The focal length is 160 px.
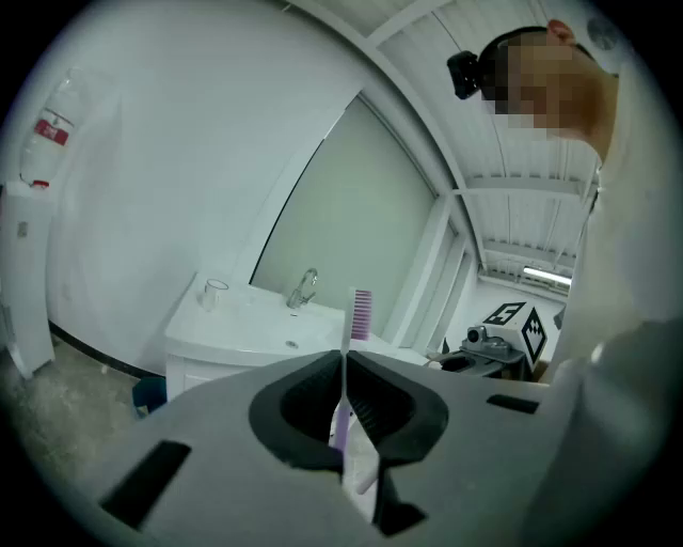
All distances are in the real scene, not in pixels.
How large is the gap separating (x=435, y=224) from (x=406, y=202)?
1.973ft

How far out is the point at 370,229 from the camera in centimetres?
139.1

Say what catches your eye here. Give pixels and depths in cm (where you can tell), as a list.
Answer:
- cup (215, 287): 43.8 cm
- purple toothbrush (361, 315)

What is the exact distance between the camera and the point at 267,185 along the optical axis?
0.723 meters

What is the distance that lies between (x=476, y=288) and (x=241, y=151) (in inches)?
222.79

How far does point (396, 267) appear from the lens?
5.682 feet

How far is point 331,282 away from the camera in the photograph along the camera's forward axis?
1256 millimetres

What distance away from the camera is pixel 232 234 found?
26.72 inches

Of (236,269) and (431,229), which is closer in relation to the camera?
(236,269)

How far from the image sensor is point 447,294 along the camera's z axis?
96.69 inches

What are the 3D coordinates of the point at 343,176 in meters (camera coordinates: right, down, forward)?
(0.000, -0.720, 1.122)

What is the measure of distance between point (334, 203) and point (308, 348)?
3.202ft

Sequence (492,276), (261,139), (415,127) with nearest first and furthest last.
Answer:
(261,139)
(415,127)
(492,276)

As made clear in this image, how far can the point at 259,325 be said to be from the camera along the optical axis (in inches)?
23.36

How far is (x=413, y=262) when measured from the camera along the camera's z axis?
191.2cm

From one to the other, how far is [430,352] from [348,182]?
10.738ft

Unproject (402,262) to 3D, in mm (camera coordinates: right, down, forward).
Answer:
(686, -106, 1786)

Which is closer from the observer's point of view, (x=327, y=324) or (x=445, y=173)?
(x=327, y=324)
